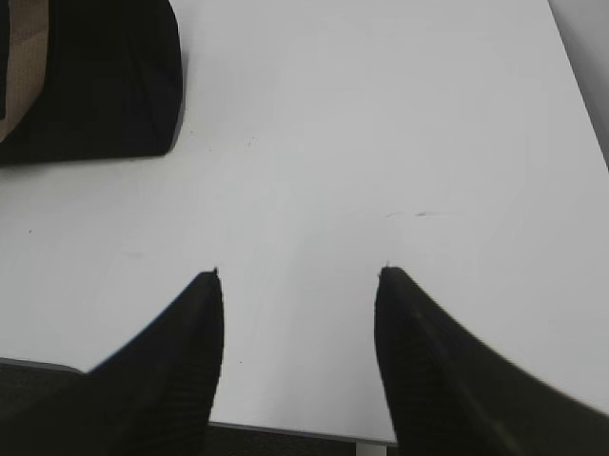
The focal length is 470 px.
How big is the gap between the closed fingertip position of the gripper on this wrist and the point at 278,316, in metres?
0.23

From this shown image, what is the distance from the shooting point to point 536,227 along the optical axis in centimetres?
39.9

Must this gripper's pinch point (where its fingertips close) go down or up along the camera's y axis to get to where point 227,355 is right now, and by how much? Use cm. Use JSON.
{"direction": "down", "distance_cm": 7.7}

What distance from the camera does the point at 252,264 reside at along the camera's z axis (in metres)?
0.37

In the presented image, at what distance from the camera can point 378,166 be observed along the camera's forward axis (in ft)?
1.41

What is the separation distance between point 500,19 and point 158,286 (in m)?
0.49

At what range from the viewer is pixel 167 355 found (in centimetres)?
7.9

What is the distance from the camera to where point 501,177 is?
42.7 centimetres

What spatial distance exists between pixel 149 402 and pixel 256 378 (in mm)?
273

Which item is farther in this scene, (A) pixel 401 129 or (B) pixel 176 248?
(A) pixel 401 129

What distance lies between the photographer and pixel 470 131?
0.46 meters

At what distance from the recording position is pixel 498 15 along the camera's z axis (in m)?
0.56

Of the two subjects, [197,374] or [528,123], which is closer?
[197,374]

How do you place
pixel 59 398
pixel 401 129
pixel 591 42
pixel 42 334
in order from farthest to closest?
pixel 591 42 → pixel 401 129 → pixel 42 334 → pixel 59 398

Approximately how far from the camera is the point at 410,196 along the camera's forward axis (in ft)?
1.35

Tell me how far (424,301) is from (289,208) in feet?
1.00

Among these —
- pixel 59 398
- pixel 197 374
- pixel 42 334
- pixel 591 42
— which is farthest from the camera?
pixel 591 42

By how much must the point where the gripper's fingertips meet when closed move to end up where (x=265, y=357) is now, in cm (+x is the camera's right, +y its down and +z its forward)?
(-2.8, 7.9, 21.0)

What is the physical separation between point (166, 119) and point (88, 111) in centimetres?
6.2

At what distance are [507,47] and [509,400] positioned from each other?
54.4 cm

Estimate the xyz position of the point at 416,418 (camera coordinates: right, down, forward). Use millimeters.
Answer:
(21, 40, 91)

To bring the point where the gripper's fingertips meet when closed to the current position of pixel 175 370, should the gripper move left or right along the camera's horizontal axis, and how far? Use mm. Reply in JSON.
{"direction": "left", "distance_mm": 20}

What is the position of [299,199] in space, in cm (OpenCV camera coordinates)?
(-0.6, -1.0, 40.6)

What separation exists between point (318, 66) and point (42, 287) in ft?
1.09

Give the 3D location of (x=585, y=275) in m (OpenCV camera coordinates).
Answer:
(0.222, 0.052, 0.375)

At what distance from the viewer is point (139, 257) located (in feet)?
1.21

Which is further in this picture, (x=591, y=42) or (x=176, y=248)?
(x=591, y=42)
